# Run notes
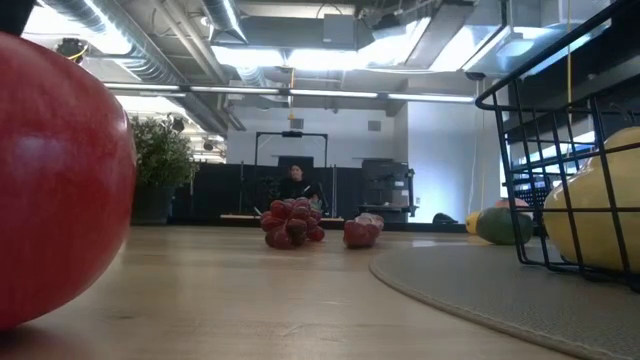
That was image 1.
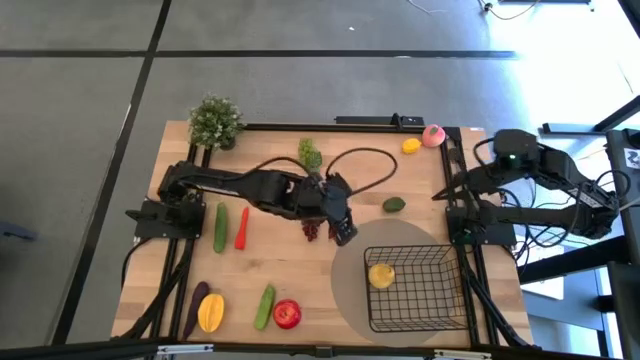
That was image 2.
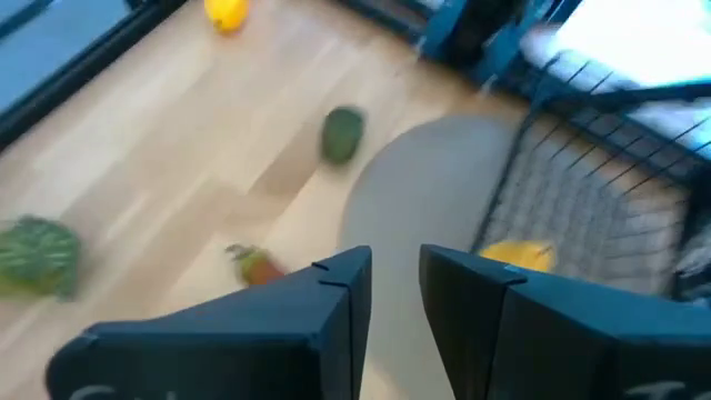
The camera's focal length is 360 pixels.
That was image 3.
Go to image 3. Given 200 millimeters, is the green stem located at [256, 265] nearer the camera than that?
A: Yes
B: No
B: No
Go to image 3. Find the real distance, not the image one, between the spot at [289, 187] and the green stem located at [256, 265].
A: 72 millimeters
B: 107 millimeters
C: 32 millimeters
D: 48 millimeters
B: 107 millimeters
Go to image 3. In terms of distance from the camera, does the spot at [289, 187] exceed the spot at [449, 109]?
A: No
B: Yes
A: No
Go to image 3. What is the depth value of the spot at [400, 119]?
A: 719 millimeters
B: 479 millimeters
B: 479 millimeters
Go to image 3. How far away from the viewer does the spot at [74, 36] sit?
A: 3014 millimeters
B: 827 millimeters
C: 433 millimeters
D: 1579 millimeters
C: 433 millimeters
